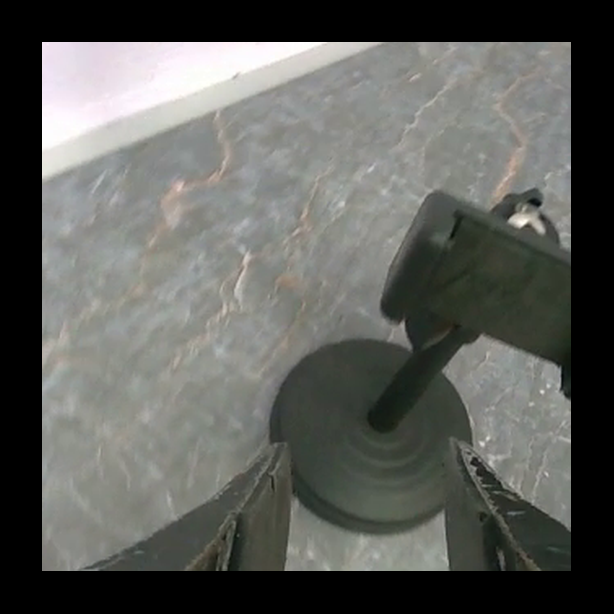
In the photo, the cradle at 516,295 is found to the right of the gripper.
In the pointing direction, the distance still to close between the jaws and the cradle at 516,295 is 6 cm.
